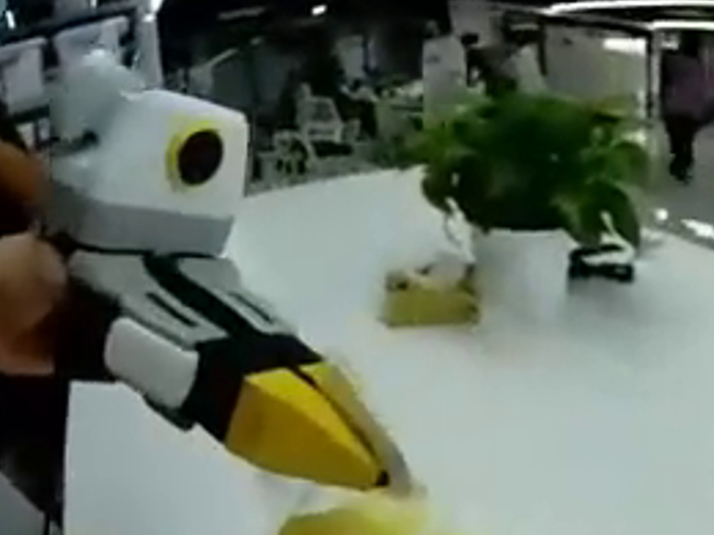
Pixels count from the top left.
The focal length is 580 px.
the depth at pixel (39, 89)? I'd say 210.7 centimetres.
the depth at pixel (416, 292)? I'd say 79.2 centimetres.
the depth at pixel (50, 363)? I'd say 23.6 centimetres.
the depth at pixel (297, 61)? I'd say 572.8 centimetres.
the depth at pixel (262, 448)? I'd say 16.8 centimetres.
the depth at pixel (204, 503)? I'd say 49.8 centimetres.
